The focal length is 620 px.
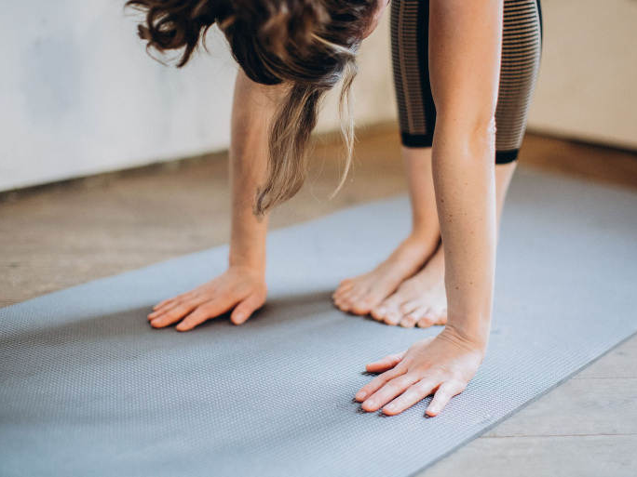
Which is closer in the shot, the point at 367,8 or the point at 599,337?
the point at 367,8

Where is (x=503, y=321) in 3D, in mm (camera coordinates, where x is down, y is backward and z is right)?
(144, -1064, 320)

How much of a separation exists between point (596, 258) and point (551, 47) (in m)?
1.36

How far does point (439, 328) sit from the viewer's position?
1.04 metres

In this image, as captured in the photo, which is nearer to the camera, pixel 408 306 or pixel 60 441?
pixel 60 441

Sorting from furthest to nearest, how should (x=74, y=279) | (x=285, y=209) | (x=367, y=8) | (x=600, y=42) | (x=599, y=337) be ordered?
(x=600, y=42) > (x=285, y=209) > (x=74, y=279) > (x=599, y=337) > (x=367, y=8)

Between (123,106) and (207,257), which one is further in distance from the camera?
(123,106)

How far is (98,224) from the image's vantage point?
4.88 ft

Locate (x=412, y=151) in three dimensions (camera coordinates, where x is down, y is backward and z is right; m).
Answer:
(-0.17, -1.18, 0.18)

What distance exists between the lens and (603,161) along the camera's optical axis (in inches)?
87.8

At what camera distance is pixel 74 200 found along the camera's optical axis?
5.39 ft

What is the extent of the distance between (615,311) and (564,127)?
1.56 meters

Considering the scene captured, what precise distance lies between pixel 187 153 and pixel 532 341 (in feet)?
4.34

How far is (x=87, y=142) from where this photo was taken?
67.6 inches

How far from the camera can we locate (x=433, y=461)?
719mm

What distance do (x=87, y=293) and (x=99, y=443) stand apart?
442 mm

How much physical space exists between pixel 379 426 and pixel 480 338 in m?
0.20

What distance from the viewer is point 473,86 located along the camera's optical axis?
781 millimetres

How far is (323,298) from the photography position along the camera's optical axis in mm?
1140

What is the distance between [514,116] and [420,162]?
0.63 ft

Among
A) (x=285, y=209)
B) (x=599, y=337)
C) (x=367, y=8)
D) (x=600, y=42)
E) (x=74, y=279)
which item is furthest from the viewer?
(x=600, y=42)

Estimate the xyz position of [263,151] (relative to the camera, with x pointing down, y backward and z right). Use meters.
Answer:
(-0.14, -1.01, -0.09)

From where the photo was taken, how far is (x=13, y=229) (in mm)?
1425
